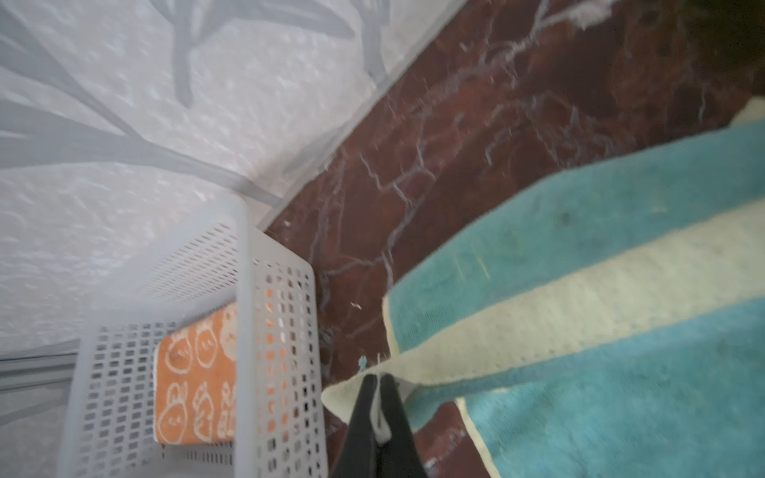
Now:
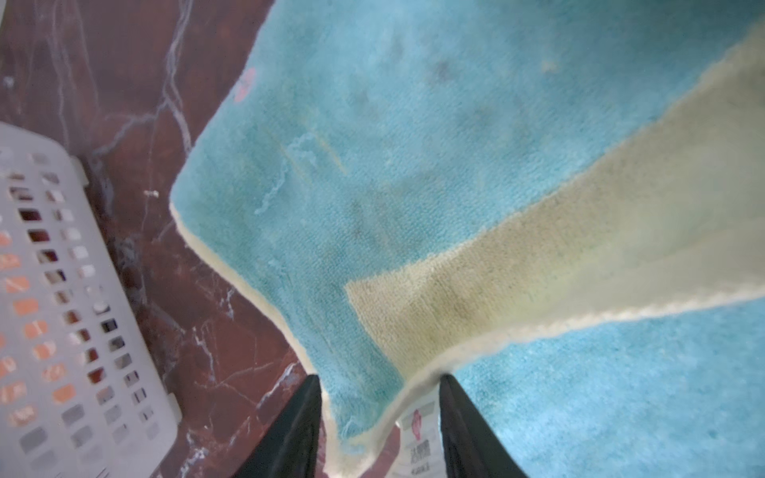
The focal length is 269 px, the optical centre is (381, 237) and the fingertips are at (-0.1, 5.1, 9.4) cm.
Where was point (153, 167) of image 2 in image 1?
[362, 290]
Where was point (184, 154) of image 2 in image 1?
[386, 288]
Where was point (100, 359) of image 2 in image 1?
[299, 417]
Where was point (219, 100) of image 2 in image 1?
[418, 266]
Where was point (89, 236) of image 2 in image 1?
[310, 315]
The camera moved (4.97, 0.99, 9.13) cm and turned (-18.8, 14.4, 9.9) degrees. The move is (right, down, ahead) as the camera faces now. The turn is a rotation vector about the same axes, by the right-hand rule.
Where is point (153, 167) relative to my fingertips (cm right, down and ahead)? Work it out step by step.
Same point in image 1: (362, 290)
Lens distortion: small
With the camera's turn undone = (362, 290) rotated by (18.8, -14.4, -9.9) degrees = (294, 210)
Shift in x = 294 - 153 = 141 px
Pixels from centre = 294 - 381 = -87 px
Depth = (focal length * move right - pixels from centre * move ahead) / shift = (269 * 4.97 - (-87) * 9.13) / 141 = (1336.93 - (-794.31)) / 141 = 2131.24 / 141 = 15.1 cm
Right of the camera: about -12.8 cm
Down from the camera: about -3.7 cm
From the fingertips = (right, down, depth) - fingertips = (-12.8, -3.7, 15.1) - (-0.1, 5.1, 9.4) = (-12.7, -8.8, 5.7) cm
If I closed now, would that point be between the fingertips? no
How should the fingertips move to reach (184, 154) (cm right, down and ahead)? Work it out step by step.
Same point in image 1: (386, 288)
Lens distortion: small
With the camera's turn undone = (386, 288) rotated by (18.8, -14.4, -9.9) degrees = (318, 203)
Shift in x = 318 - 184 = 134 px
Pixels from centre = 318 - 381 = -63 px
Depth = (focal length * move right - pixels from centre * move ahead) / shift = (269 * 4.97 - (-63) * 9.13) / 134 = (1336.93 - (-575.19)) / 134 = 1912.12 / 134 = 14.3 cm
Right of the camera: about -10.5 cm
Down from the camera: about -4.1 cm
From the fingertips = (right, down, depth) - fingertips = (-10.5, -4.1, 14.3) - (-0.1, 5.1, 9.4) = (-10.4, -9.2, 4.9) cm
If I closed now, would that point be between the fingertips? no
